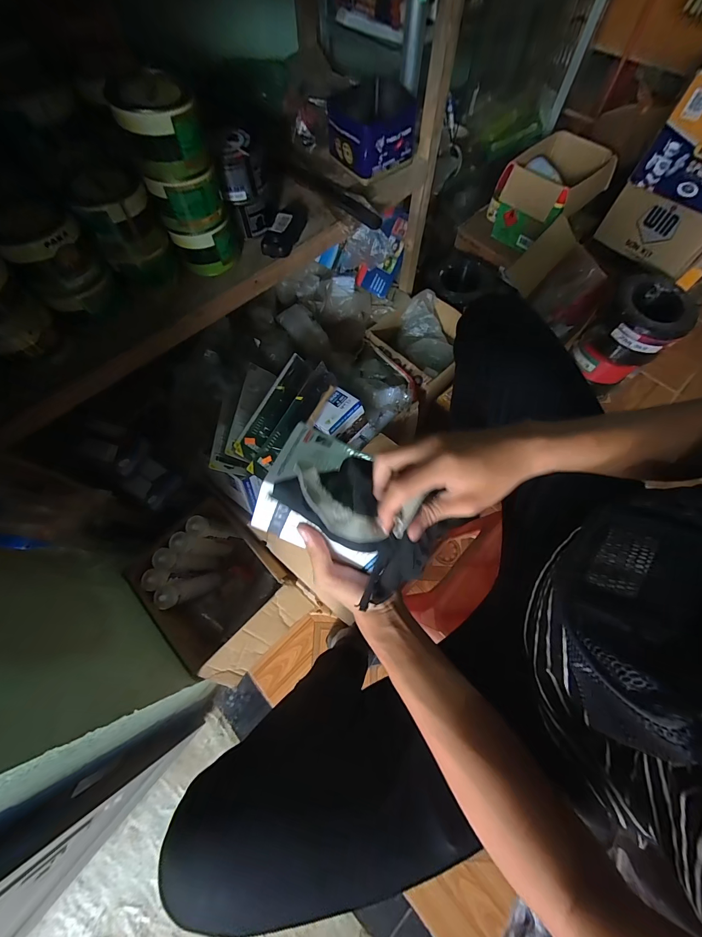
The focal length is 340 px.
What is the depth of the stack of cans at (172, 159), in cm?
50.2
